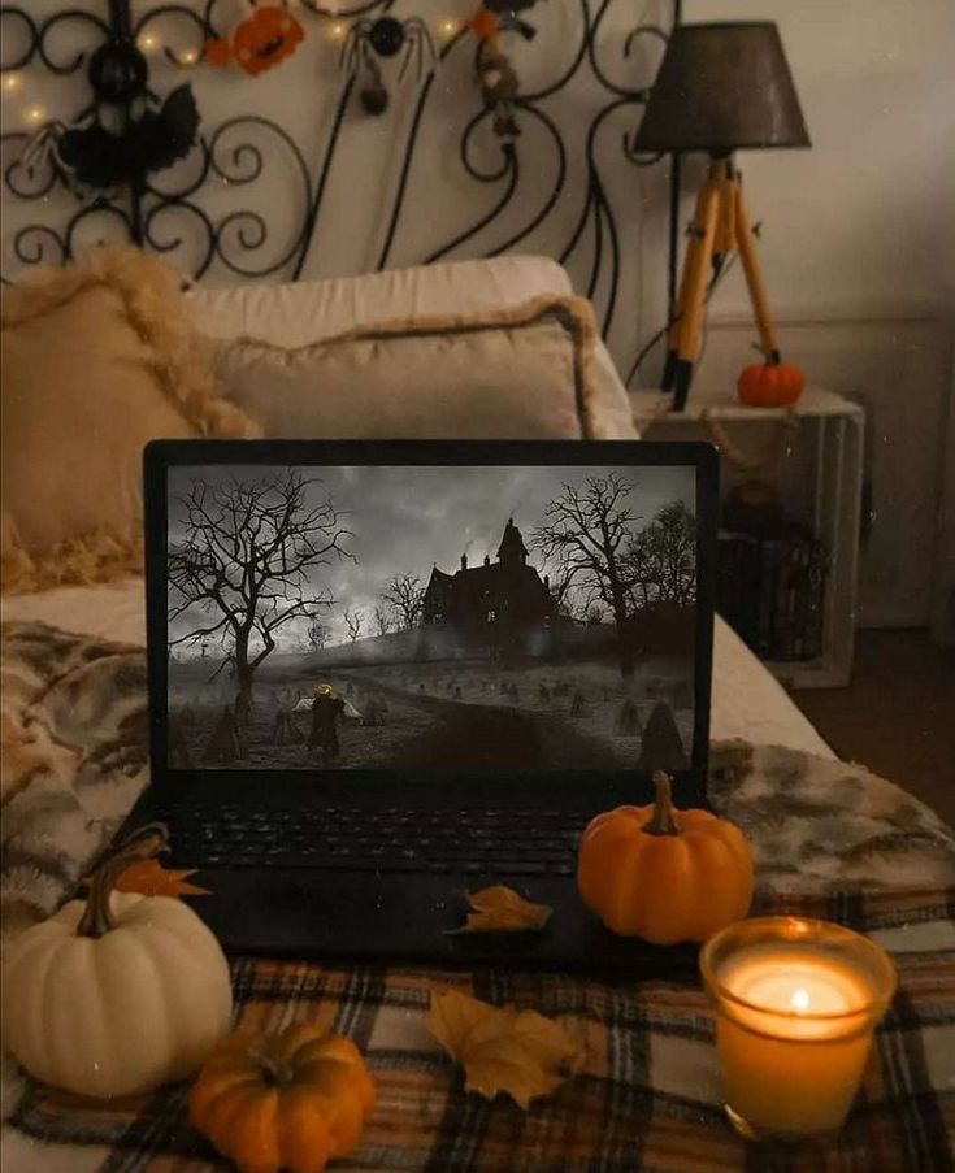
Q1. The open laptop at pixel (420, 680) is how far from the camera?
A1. 130 cm

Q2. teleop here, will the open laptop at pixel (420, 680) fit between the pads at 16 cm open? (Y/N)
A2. N

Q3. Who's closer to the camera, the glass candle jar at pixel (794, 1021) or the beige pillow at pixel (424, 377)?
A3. the glass candle jar

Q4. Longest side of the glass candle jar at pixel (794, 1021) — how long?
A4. 11 cm

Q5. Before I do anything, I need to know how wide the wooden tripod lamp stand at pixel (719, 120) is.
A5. 18 cm

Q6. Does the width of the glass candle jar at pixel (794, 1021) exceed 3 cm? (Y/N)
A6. Y

